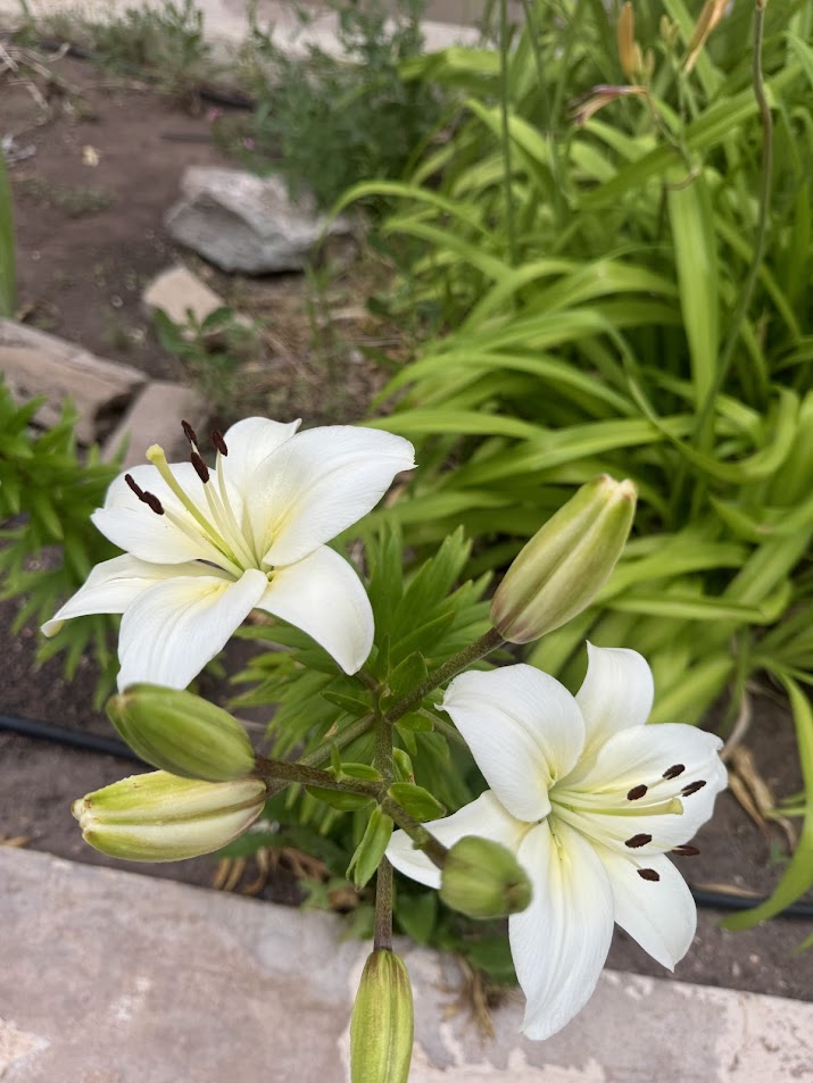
[request] the white lily flower at <581, 818> or the green leaf at <696, 278> nearer to camera
[reply] the white lily flower
[request] pixel <308, 347> or pixel <539, 580> nearer to camera
[reply] pixel <539, 580>
[request] the white petal at <561, 926> or pixel <54, 890> nearer to camera
[reply] the white petal at <561, 926>
[request] What's the distance to pixel <156, 888> from the camera position?
[reply] approximately 73.9 centimetres
